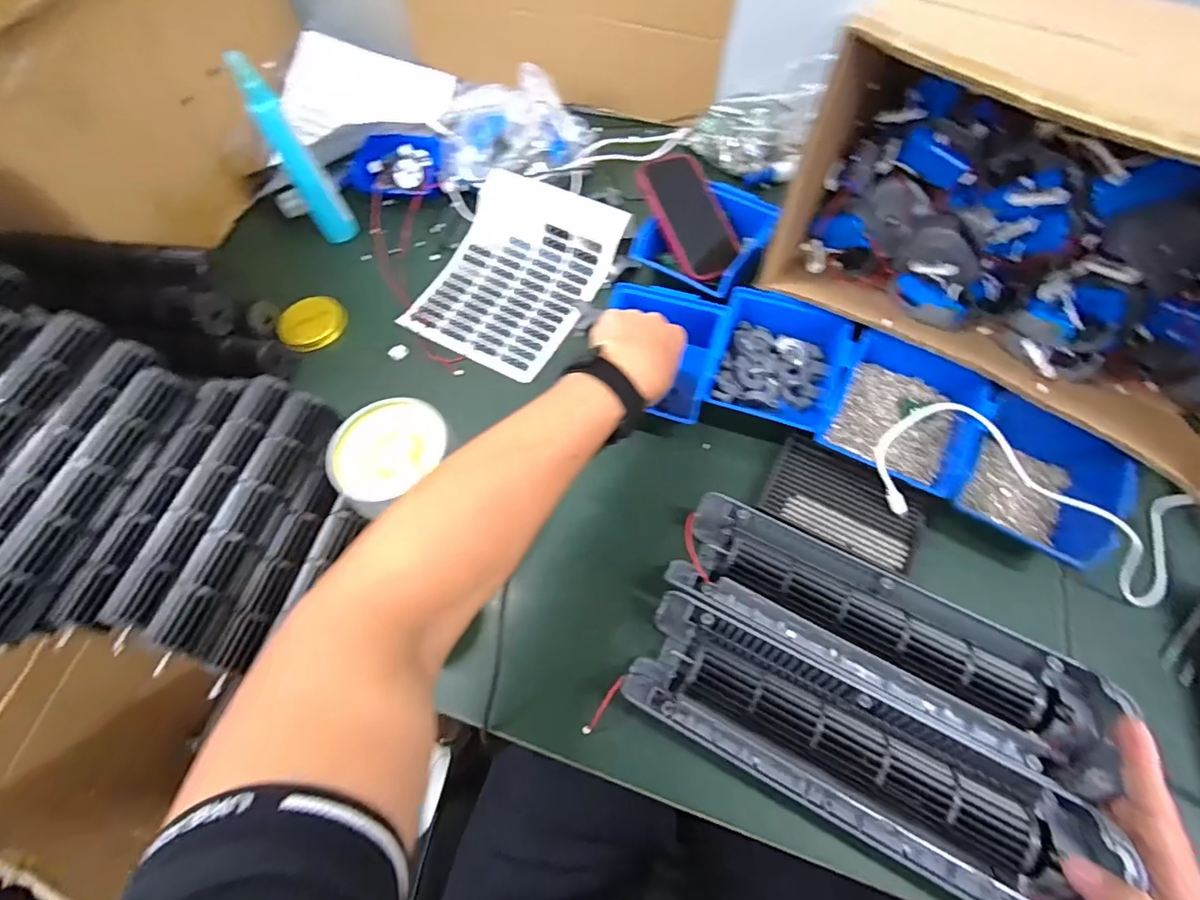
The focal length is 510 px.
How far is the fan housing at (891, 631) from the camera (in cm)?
39.5
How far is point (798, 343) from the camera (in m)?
0.485
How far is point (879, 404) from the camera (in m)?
0.449
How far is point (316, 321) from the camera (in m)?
0.594
